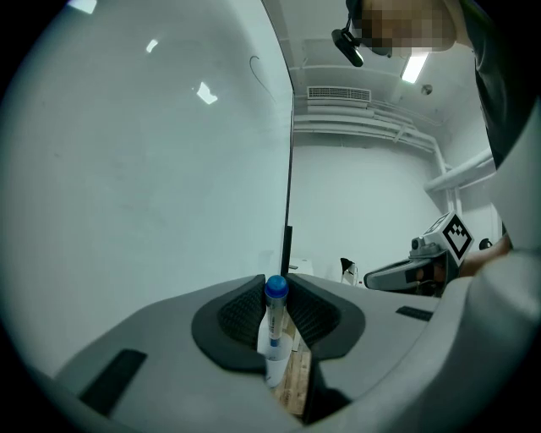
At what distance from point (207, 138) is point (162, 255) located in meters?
0.094

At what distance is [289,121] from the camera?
1.180 ft

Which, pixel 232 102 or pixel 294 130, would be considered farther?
pixel 294 130

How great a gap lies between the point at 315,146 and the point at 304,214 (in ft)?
4.161

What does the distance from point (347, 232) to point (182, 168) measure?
206.6 centimetres

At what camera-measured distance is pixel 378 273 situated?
0.456ft

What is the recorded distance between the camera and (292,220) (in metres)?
1.951

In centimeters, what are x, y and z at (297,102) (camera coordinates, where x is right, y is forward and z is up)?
(44.6, 174.7, 190.2)

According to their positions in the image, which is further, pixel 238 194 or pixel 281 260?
pixel 281 260

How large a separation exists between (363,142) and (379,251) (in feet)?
6.314

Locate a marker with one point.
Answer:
[272,326]

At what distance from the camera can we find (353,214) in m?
1.751

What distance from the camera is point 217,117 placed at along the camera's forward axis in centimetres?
9.5

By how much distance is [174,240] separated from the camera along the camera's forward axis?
2.82 inches

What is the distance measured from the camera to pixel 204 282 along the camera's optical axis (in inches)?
3.75

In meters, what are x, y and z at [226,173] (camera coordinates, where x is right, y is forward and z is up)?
(-0.045, 0.118, 0.040)

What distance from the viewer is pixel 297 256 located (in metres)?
1.840

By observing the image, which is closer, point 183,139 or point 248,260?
point 183,139
